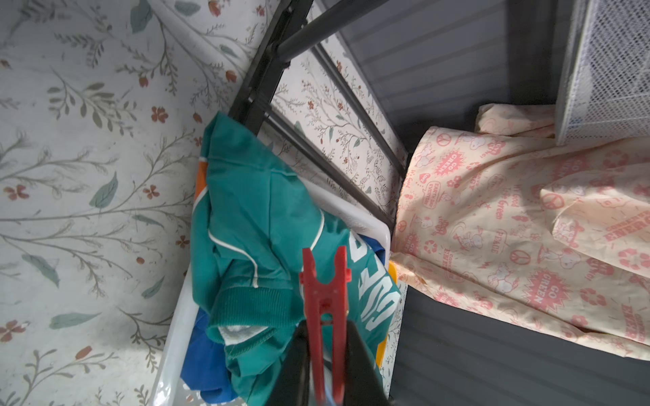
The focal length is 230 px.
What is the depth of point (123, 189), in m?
0.227
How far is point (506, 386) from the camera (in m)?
0.619
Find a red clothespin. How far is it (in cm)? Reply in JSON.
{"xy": [332, 291], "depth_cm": 8.7}
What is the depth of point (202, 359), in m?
0.193
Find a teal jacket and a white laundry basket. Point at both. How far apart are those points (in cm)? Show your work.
Teal jacket: at (258, 219), depth ≈ 18.5 cm
White laundry basket: at (170, 392), depth ≈ 17.5 cm
Gap across the image ≈ 14.0 cm
Depth gap = 18.5 - 17.5 = 1.0 cm
Distance = sqrt(gap across the image^2 + depth gap^2) = sqrt(14.0^2 + 1.0^2) = 14.0 cm
